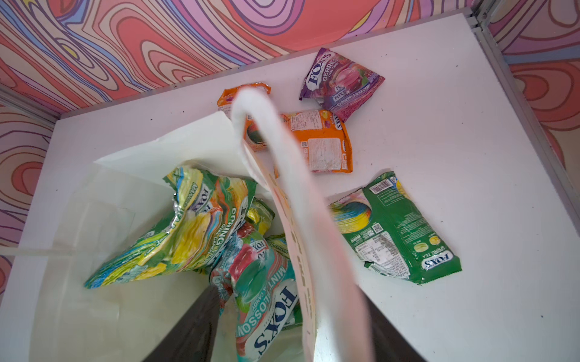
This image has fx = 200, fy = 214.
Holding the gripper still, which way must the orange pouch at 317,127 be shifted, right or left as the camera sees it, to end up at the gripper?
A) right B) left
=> B) left
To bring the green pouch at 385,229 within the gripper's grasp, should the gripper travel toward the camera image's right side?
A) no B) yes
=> B) yes
